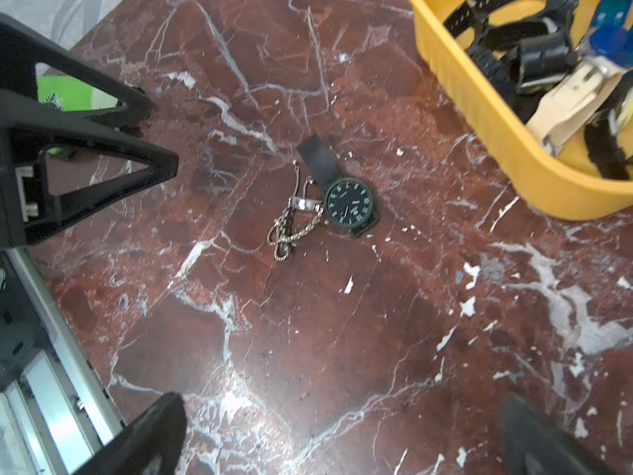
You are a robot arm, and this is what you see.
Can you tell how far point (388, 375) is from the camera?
213 mm.

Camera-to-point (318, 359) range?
230 mm.

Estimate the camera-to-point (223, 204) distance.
300 mm.

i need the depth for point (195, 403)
246 mm.

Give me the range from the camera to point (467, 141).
250 mm.

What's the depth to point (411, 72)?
288 mm.

